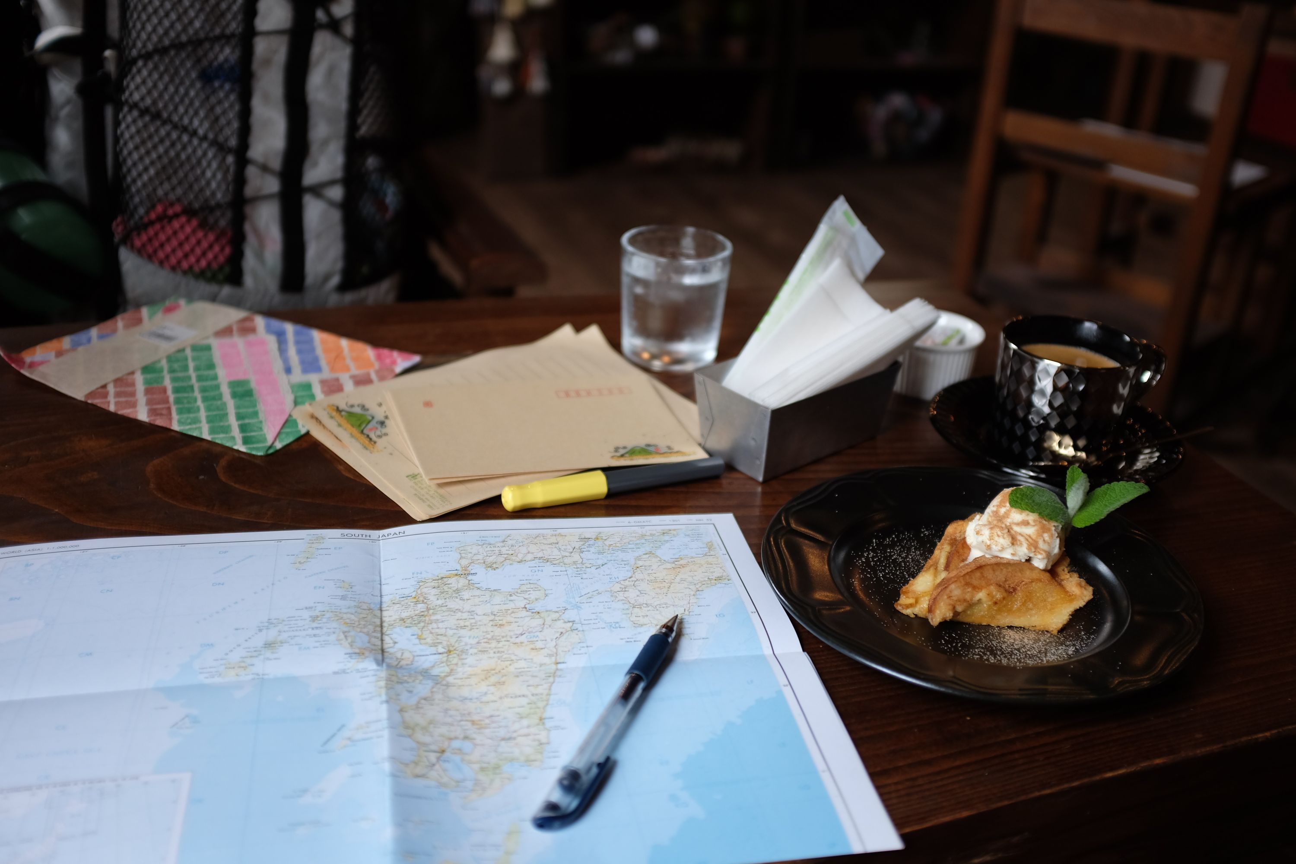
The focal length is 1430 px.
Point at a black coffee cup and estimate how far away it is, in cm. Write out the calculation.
Pixel: (1065, 389)
Opposite edges: (992, 433), (1150, 342)
Apparent span = sqrt((1150 - 992)^2 + (433 - 342)^2) = 182 px
Real span ≈ 10.1 cm
Depth = focal length * real span / apparent span = 1430 * 10.1 / 182 = 79.4 cm
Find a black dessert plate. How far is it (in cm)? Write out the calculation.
Pixel: (983, 662)
Opposite edges: (765, 541), (1196, 643)
Apparent span = sqrt((1196 - 765)^2 + (643 - 541)^2) = 443 px
Real span ≈ 21.4 cm
Depth = focal length * real span / apparent span = 1430 * 21.4 / 443 = 69.1 cm
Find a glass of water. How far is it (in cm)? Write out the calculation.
Pixel: (673, 296)
Opposite edges: (666, 371), (678, 226)
Apparent span = sqrt((678 - 666)^2 + (371 - 226)^2) = 145 px
Real span ≈ 9.5 cm
Depth = focal length * real span / apparent span = 1430 * 9.5 / 145 = 93.7 cm
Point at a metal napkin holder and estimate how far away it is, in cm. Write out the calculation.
Pixel: (789, 423)
Opposite edges: (701, 430), (885, 412)
Apparent span = sqrt((885 - 701)^2 + (430 - 412)^2) = 185 px
Real span ≈ 10.5 cm
Depth = focal length * real span / apparent span = 1430 * 10.5 / 185 = 81.2 cm
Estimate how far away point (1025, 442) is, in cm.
80.3
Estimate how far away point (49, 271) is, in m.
1.062
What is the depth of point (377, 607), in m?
0.680
